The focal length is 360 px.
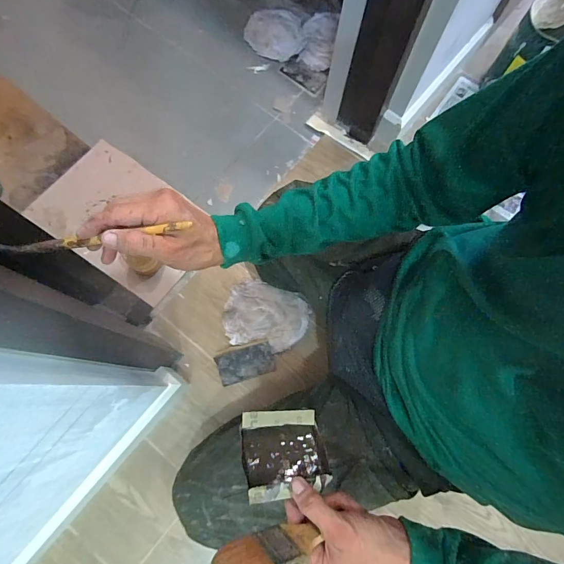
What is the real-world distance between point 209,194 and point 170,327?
0.34 m

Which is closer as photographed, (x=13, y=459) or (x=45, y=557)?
(x=13, y=459)

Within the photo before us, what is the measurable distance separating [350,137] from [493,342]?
74.1cm

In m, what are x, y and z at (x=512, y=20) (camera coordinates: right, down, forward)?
(0.666, -0.754, 1.073)

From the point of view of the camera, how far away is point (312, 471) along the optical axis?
0.37 m

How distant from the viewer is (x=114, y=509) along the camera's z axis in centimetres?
67.4

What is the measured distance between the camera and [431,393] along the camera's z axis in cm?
39.3

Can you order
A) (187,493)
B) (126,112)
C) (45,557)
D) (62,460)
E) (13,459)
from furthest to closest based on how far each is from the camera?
(126,112) → (45,557) → (187,493) → (62,460) → (13,459)

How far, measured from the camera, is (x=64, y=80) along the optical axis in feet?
3.17

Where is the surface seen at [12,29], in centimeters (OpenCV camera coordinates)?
(-75.2, -70.2, 100.6)

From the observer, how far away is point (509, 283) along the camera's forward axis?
0.33 m

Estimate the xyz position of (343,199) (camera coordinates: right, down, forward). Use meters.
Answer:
(0.065, -0.087, 0.384)

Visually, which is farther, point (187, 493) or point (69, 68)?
point (69, 68)

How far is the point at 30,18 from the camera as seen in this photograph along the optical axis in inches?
39.65

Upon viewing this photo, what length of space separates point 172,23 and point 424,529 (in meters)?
1.27

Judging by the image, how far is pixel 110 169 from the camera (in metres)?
0.88

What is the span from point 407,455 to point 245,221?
0.36m

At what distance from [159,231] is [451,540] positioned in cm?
39.8

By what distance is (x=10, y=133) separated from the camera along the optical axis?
90.5 centimetres

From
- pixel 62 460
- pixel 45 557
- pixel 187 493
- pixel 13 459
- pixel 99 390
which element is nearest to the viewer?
pixel 13 459

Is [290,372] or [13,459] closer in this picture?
[13,459]

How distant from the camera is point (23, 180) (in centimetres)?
86.2

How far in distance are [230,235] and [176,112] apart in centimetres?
75.7
